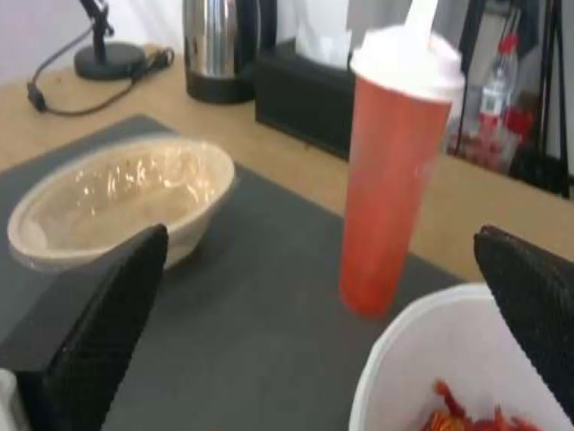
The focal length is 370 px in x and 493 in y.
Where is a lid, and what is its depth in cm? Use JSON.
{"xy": [406, 59], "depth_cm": 28.8}
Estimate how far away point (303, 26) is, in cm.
63.8
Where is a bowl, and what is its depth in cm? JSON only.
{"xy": [126, 188], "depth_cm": 43.1}
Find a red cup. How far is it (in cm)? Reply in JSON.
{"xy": [398, 129], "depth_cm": 28.4}
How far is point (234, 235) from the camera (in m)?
0.464
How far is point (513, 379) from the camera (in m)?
0.291
